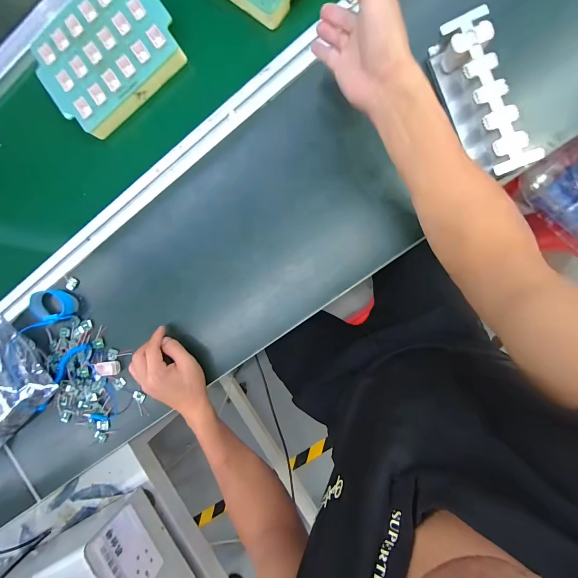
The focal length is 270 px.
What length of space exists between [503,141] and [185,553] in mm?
868

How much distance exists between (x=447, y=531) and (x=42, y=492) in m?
0.698

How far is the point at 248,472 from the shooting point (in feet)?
1.307

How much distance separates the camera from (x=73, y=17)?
1.415ft

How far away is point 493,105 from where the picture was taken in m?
0.325

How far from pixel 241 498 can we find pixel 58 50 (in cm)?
74.5

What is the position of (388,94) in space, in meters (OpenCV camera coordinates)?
(0.097, -0.189, 0.266)

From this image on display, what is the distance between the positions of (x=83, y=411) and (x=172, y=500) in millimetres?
280

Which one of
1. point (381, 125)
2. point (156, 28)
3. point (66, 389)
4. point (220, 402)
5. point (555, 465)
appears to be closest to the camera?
point (555, 465)

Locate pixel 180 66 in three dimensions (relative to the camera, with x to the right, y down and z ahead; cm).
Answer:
(-17.4, -35.8, 43.9)

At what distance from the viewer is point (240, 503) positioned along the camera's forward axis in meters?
0.383

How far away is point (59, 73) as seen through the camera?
441 mm

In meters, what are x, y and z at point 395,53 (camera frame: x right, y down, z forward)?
(0.096, -0.213, 0.247)

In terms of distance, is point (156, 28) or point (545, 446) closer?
point (545, 446)

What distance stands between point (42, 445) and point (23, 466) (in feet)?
0.178

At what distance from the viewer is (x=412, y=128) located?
0.901 feet

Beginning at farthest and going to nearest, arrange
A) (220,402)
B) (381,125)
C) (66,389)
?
1. (220,402)
2. (66,389)
3. (381,125)

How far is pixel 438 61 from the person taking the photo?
1.171ft

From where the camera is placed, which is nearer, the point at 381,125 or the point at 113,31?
the point at 381,125

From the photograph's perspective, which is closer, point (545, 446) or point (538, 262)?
point (545, 446)

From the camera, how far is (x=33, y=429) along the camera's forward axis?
494 millimetres

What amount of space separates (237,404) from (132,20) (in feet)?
3.527

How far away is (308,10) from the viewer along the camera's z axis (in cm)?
41.0
